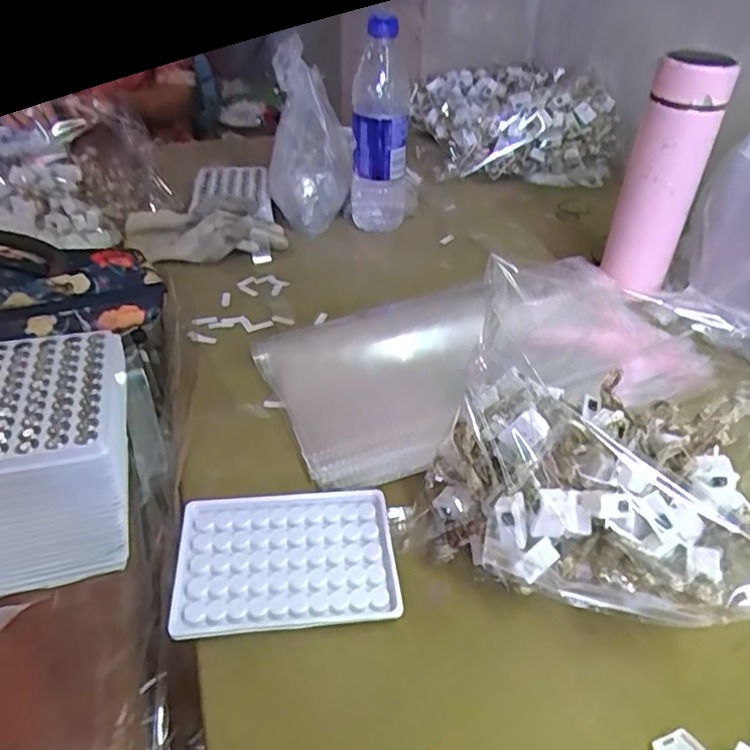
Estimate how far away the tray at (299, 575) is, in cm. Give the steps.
Edges: (174, 572), (393, 550)
Actual span ≈ 13.5 cm
Span in the image = √((393 - 174)² + (572 - 550)²) = 220 px
Focal length ≈ 630 px
Distance from the camera = focal length × actual span / span in the image = 630 × 13.5 / 220 = 38.7 cm
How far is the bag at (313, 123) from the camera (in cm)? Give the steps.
Edges: (297, 33), (291, 225)
Actual span ≈ 22.5 cm
Span in the image = √((297 - 291)² + (225 - 33)²) = 192 px
Distance from the camera = focal length × actual span / span in the image = 630 × 22.5 / 192 = 73.8 cm
